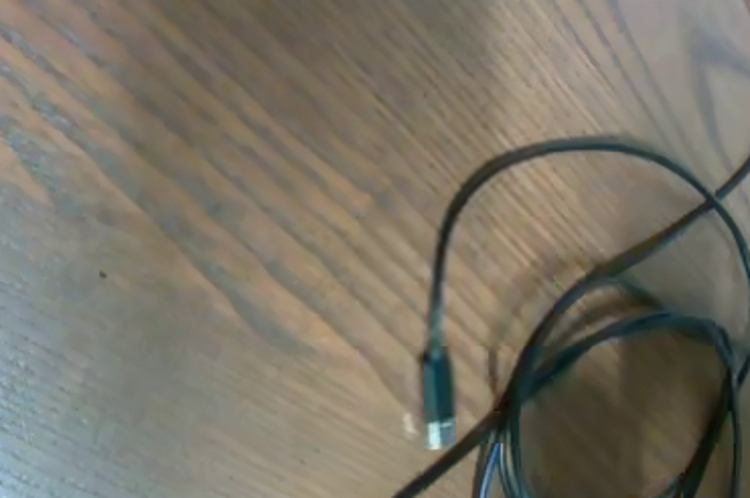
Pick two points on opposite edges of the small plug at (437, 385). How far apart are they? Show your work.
Physical span ≈ 4.7 cm
Opposite edges: (435, 347), (441, 448)
Span in the image = sqrt((441 - 435)^2 + (448 - 347)^2) = 101 px
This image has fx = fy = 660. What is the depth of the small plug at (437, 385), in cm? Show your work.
Depth = focal length * physical span / span in the image = 660 * 4.7 / 101 = 30.7 cm
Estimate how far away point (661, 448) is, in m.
0.38
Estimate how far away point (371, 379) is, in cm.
27.7
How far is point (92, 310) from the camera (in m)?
0.22
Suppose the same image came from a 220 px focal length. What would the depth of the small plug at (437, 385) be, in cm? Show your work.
Depth = focal length * physical span / span in the image = 220 * 4.7 / 101 = 10.2 cm
